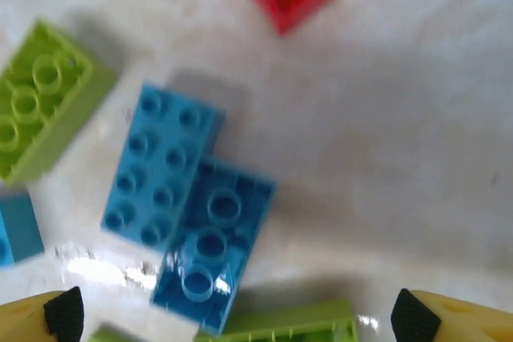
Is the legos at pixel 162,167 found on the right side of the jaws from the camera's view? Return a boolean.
False
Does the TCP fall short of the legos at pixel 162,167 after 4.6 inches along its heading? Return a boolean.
False
